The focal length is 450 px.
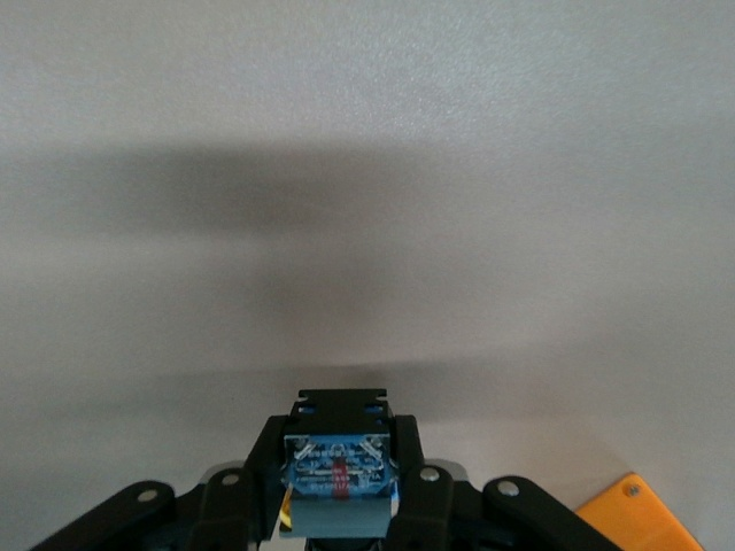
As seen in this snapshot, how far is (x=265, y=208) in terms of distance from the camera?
0.160 m

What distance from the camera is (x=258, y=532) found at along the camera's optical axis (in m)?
0.117

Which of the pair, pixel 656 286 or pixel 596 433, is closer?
pixel 656 286

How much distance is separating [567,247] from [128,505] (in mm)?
162

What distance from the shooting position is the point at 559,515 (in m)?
0.098

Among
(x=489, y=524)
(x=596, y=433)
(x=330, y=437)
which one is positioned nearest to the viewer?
(x=489, y=524)

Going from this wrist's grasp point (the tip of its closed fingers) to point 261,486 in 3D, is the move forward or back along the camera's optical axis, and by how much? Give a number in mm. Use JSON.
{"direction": "back", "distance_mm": 43}

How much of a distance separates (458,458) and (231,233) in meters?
0.137

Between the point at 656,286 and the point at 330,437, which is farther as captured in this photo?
the point at 656,286

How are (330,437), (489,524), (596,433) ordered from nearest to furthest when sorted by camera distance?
1. (489,524)
2. (330,437)
3. (596,433)

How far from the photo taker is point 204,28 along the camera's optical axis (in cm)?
14.1

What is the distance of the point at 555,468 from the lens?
0.664 ft

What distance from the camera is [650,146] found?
0.520ft

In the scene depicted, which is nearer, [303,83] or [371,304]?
[303,83]

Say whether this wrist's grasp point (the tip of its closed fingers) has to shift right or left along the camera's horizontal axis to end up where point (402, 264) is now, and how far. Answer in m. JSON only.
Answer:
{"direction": "right", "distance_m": 0.023}

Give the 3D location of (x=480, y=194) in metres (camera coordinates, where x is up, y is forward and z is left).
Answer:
(0.030, 0.161, -0.040)

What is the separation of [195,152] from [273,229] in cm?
3.7

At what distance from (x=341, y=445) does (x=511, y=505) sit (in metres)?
0.051

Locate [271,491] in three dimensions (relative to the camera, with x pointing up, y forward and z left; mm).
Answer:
(-63, 129, 29)

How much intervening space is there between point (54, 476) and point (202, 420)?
7.2 cm

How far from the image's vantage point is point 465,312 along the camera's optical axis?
17.6 centimetres

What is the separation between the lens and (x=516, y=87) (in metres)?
0.150

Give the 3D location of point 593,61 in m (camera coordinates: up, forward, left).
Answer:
(0.073, 0.149, -0.075)

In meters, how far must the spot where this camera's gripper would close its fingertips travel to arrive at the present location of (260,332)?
0.051

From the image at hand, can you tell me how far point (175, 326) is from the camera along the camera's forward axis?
0.172 meters

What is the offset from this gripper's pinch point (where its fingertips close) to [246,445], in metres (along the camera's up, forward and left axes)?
(-0.013, 0.027, 0.043)

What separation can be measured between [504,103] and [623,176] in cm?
5.2
